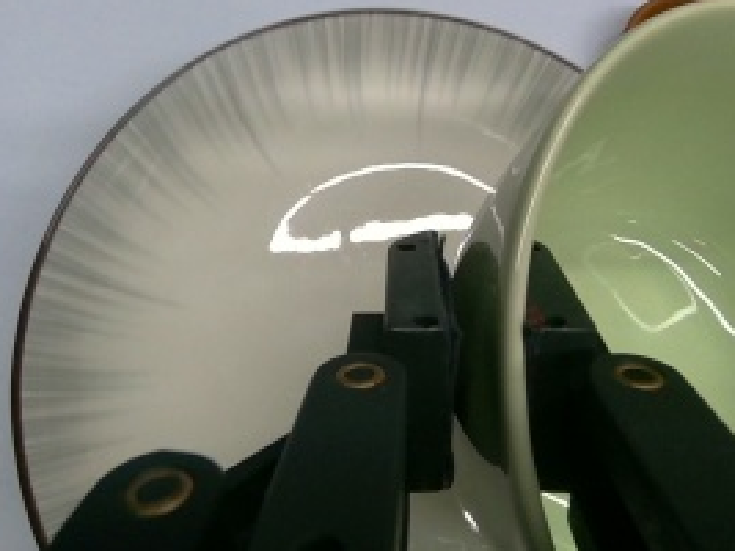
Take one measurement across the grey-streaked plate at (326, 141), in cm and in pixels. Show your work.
Real size ≈ 14.8 cm
Edge pixels: (19, 468), (446, 19)
Apparent size = √((446 − 19)² + (468 − 19)²) = 620 px
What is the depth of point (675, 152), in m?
0.137
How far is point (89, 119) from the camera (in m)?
0.164
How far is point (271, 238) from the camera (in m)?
0.160
